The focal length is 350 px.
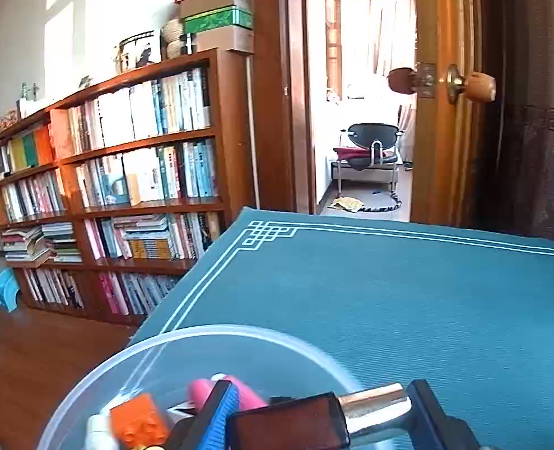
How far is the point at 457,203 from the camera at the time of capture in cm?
64.6

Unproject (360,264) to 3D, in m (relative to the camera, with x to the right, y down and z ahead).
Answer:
(0.094, 0.044, 0.379)

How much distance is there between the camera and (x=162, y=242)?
4.412 ft

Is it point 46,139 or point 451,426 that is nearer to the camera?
point 451,426

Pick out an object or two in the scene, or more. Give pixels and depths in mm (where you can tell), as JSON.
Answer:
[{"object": "orange brick", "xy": [140, 423], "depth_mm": 177}, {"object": "bookshelf", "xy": [131, 185], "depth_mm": 1268}, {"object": "open door", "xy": [445, 84], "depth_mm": 464}, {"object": "clear plastic bowl", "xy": [270, 337]}]

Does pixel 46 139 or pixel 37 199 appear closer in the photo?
pixel 46 139

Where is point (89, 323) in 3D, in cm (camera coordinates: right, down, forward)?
(-98.4, 44.8, 154.0)

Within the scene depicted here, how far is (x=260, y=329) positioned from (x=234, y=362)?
31mm

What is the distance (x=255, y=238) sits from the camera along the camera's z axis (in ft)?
1.525

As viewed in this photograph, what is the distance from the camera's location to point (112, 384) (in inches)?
8.41

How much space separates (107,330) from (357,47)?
13.460 ft

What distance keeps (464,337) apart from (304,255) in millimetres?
209

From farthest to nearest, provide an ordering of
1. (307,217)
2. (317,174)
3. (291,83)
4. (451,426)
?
(317,174) → (291,83) → (307,217) → (451,426)

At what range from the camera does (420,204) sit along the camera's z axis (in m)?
0.523

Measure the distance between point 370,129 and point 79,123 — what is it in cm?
213.7

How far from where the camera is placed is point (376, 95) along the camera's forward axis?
155.29 inches

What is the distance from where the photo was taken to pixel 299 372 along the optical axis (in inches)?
8.22

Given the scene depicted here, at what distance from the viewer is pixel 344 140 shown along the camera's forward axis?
2.945 metres
